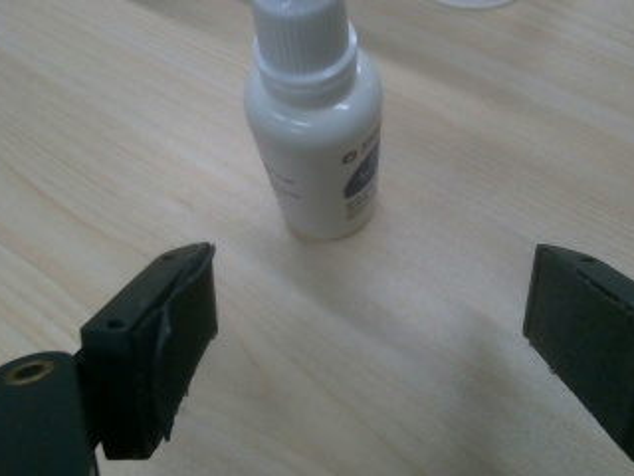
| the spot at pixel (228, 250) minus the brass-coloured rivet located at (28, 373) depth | 0.075 metres |
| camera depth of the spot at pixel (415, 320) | 0.122 metres |
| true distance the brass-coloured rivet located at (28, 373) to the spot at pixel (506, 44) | 0.171 metres |
